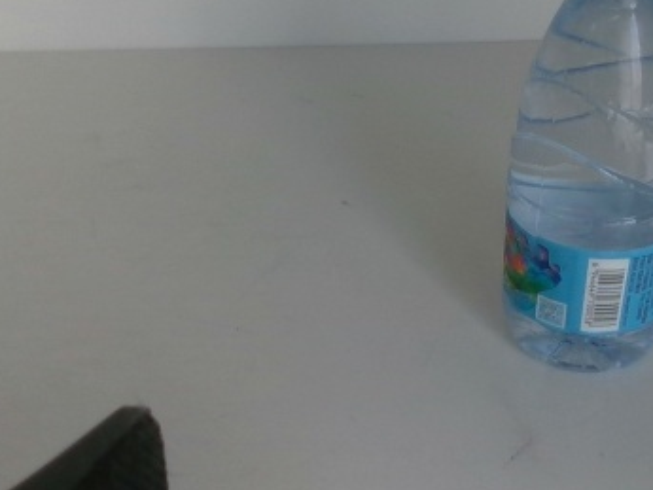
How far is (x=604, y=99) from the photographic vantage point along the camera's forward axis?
0.277 m

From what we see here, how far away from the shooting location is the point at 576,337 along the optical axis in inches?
12.69

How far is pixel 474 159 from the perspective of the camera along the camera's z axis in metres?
0.483

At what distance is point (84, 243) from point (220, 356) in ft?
0.375

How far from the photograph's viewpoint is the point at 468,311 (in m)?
0.376

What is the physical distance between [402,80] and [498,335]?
260mm

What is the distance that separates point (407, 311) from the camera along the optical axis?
378 mm

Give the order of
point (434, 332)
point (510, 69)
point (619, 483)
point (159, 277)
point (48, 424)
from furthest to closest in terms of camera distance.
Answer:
1. point (510, 69)
2. point (159, 277)
3. point (434, 332)
4. point (48, 424)
5. point (619, 483)

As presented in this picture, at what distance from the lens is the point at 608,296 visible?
30.7 centimetres

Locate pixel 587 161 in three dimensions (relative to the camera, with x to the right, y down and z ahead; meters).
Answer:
(0.089, -0.028, 0.287)

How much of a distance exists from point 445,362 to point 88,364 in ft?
0.481

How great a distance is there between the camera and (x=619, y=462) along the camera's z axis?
30.4 centimetres

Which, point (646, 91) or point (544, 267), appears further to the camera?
point (544, 267)

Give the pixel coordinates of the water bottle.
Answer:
(599, 152)

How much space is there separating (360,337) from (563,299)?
0.299 feet

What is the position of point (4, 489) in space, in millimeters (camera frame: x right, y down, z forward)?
(-112, 85, 309)

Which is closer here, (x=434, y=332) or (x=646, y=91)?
(x=646, y=91)

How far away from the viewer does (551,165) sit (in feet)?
0.965
